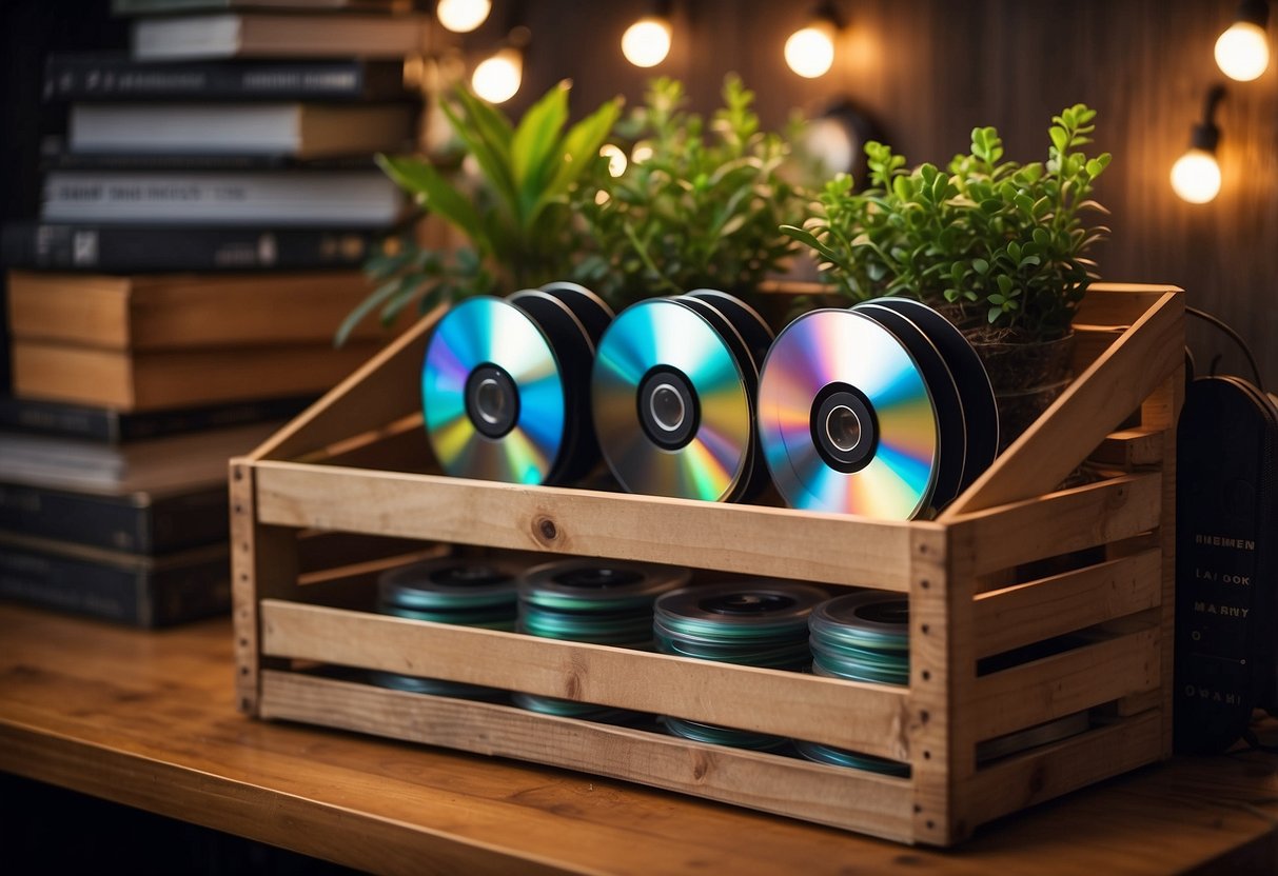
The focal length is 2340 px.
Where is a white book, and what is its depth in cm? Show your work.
Location: (225, 198)
Opposite edges: (43, 196), (404, 198)
Size in pixels = √((404 − 43)² + (198 − 196)²) = 361 px
Actual size ≈ 25.9 cm
Depth = focal length × actual size / size in pixels = 2340 × 25.9 / 361 = 167.9 cm
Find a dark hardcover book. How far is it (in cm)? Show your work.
Location: (223, 79)
Opposite edges: (45, 77), (413, 82)
Size in pixels = √((413 − 45)² + (82 − 77)²) = 368 px
Actual size ≈ 26.1 cm
Depth = focal length × actual size / size in pixels = 2340 × 26.1 / 368 = 166.0 cm
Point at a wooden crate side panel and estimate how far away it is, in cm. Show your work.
Location: (588, 523)
Opposite edges: (261, 488), (905, 554)
Size in pixels = √((905 − 261)² + (554 − 488)²) = 647 px
Actual size ≈ 34.4 cm
Depth = focal length × actual size / size in pixels = 2340 × 34.4 / 647 = 124.4 cm
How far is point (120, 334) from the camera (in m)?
1.606
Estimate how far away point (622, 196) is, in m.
1.427
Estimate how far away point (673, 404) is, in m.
1.302
